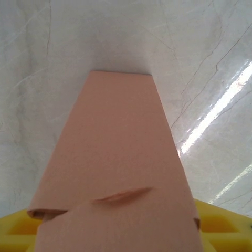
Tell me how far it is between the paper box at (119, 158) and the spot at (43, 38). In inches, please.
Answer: About 3.8in.
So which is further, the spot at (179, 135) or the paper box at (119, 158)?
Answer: The spot at (179, 135) sits farther back.
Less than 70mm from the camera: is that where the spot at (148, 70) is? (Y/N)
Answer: N
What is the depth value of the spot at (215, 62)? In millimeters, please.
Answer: That's 126mm.
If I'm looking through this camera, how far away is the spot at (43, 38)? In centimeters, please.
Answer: About 12.3cm from the camera.
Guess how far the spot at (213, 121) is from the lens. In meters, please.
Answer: Approximately 0.148m.
